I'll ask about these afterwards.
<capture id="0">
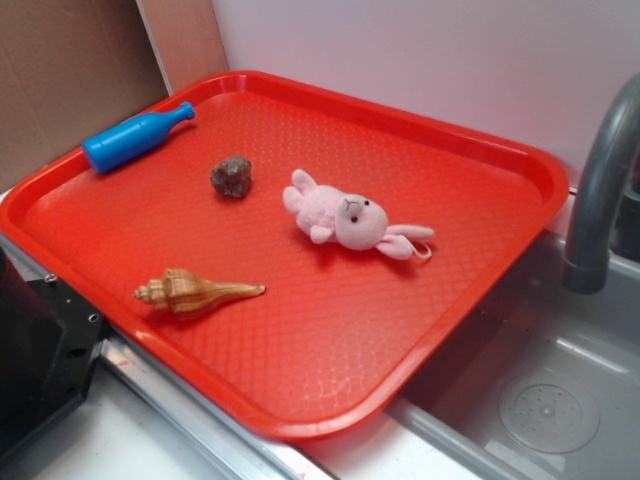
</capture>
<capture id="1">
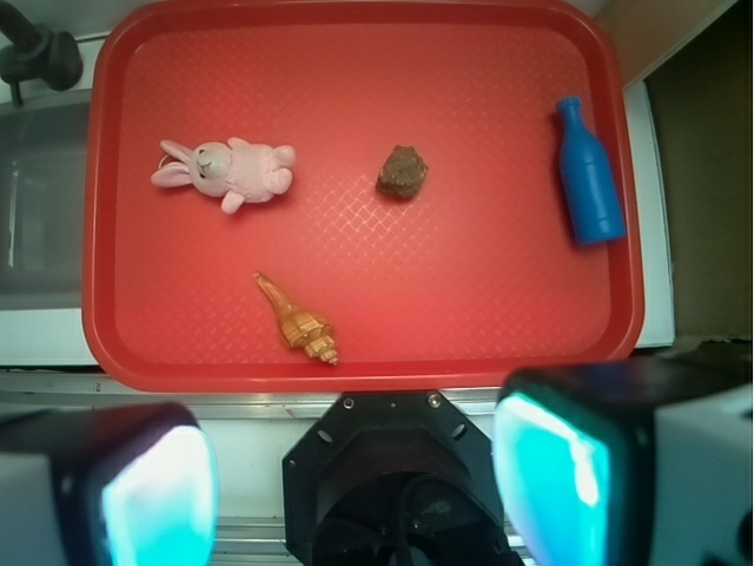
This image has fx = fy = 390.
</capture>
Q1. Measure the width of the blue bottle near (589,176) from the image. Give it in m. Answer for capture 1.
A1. 0.035 m

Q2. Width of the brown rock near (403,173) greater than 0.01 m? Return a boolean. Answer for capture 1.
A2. true

